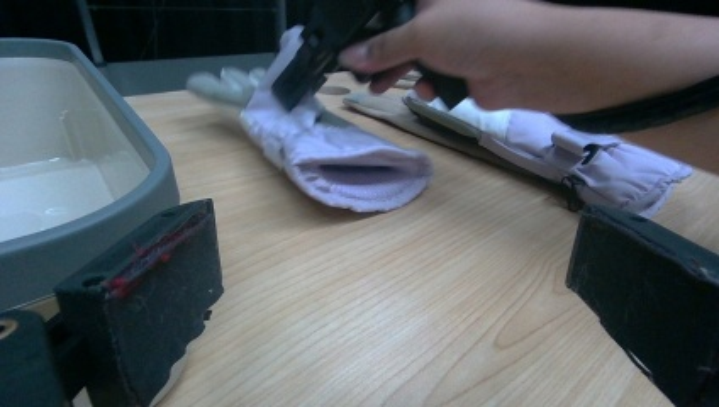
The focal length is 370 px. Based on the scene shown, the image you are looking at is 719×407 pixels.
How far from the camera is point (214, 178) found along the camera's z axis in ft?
0.94

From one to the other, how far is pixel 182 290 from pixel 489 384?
0.448 ft

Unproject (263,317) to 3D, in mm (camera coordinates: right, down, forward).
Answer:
(-46, 55, 178)

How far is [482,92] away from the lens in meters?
0.22

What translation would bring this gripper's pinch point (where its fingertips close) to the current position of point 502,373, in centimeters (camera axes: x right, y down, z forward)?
(5.3, 6.7, 4.7)

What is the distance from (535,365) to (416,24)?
184 millimetres

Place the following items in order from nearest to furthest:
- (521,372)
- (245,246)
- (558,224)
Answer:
(521,372), (245,246), (558,224)

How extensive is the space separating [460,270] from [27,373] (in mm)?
199

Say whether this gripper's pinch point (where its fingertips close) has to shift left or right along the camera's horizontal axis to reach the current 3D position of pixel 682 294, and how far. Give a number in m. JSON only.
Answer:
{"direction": "right", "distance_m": 0.044}

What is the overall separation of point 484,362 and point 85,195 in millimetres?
271

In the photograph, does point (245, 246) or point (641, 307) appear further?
point (245, 246)

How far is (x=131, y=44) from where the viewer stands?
152.4 centimetres

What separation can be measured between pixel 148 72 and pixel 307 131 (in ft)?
5.07

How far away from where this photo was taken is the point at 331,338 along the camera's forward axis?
0.17m

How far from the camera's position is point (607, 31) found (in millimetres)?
170

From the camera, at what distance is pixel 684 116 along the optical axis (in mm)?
167

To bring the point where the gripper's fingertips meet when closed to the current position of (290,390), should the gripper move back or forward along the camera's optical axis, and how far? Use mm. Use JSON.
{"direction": "forward", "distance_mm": 34}

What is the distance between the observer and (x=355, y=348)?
0.17 metres

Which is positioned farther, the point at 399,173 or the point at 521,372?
the point at 399,173

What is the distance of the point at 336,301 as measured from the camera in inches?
7.48

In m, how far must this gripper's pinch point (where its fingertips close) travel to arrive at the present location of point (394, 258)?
0.11

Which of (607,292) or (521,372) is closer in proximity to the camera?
(607,292)

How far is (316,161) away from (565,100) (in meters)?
0.14

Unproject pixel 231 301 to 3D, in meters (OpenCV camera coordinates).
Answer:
(-0.064, 0.049, 0.185)

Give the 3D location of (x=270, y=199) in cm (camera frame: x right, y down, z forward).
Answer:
(-6.5, -0.3, 26.8)

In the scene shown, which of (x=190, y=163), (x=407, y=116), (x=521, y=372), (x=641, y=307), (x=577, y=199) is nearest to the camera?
(x=641, y=307)

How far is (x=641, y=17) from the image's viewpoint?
166 mm
